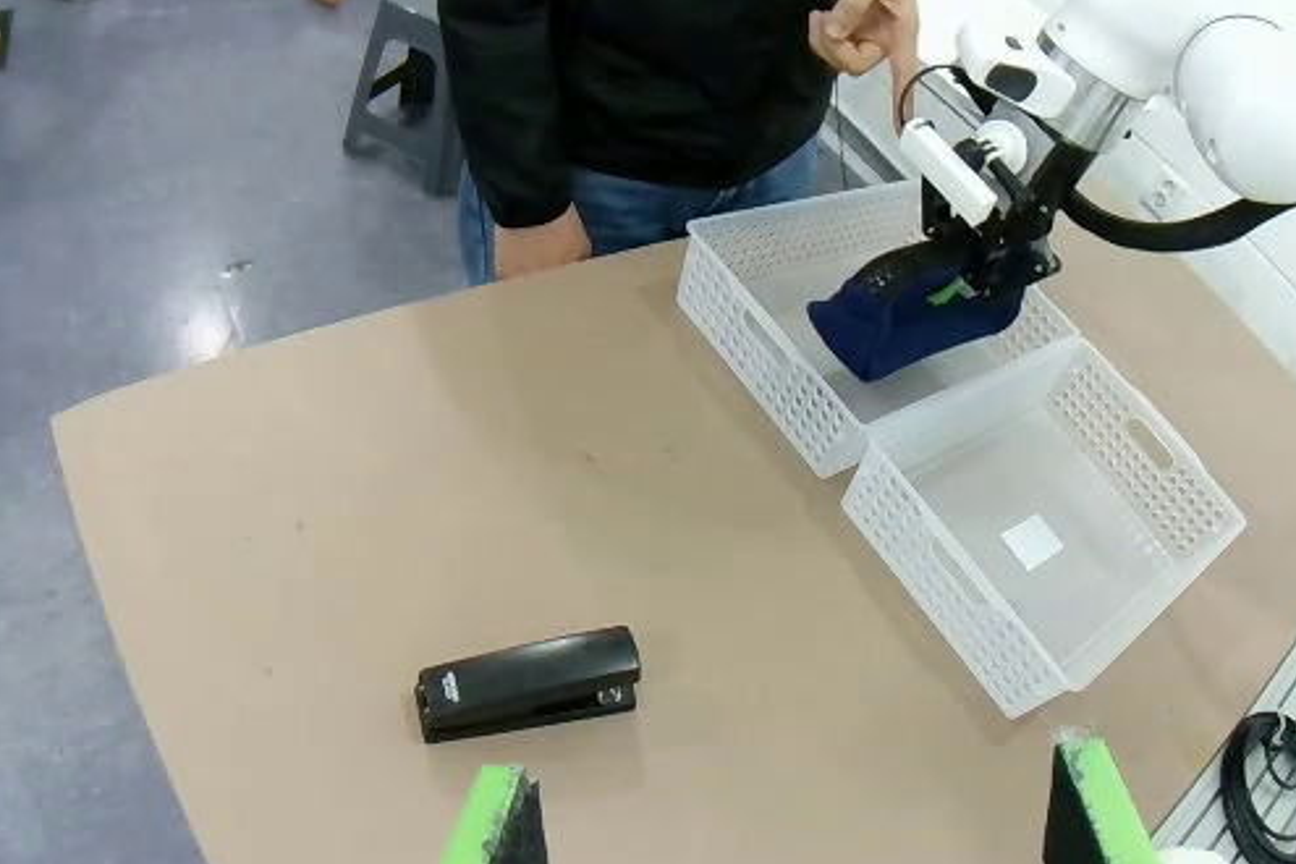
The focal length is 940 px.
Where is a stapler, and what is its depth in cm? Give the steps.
Location: (527, 679)
Endpoints: (418, 703), (640, 665)
Apparent span = √((640 - 418)² + (703 - 665)²) = 225 px
Physical span ≈ 11.6 cm
Depth = focal length · physical span / apparent span = 940 · 11.6 / 225 = 48.5 cm
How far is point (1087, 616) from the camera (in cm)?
69.0
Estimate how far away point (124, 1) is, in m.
2.08
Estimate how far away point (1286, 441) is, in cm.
96.9
